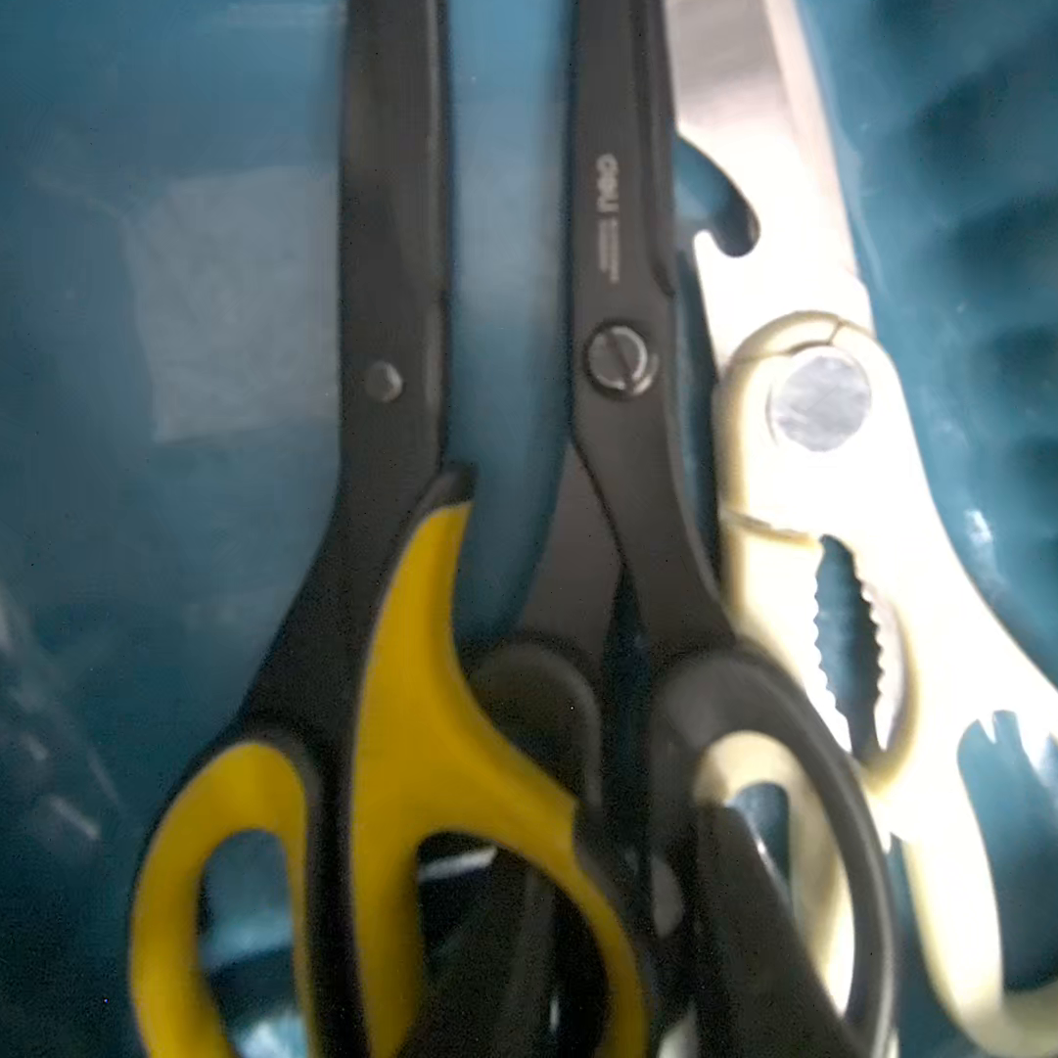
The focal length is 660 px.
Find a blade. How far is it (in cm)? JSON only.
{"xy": [752, 117], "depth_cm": 8.5}
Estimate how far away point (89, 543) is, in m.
0.085
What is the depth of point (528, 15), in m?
0.084
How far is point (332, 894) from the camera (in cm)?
7.8
